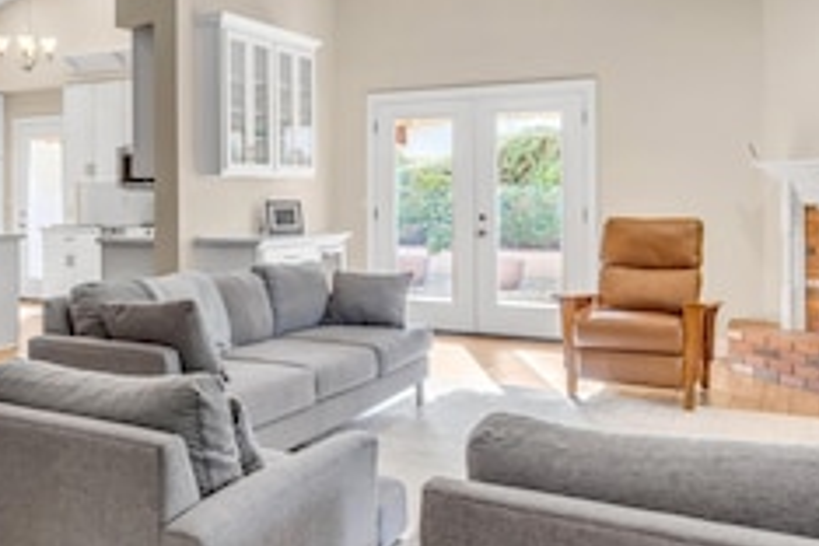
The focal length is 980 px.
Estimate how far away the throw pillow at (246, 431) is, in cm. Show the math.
Edges: (236, 396), (253, 474)
Real size ≈ 17.6 cm
Size in pixels = √((253 − 236)² + (474 − 396)²) = 80 px
Distance from the camera = focal length × real size / size in pixels = 980 × 17.6 / 80 = 215.6 cm
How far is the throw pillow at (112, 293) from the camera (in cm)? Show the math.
Edges: (67, 306), (154, 300)
Real size ≈ 35.2 cm
Size in pixels = √((154 − 67)² + (306 − 300)²) = 87 px
Distance from the camera = focal length × real size / size in pixels = 980 × 35.2 / 87 = 396.5 cm
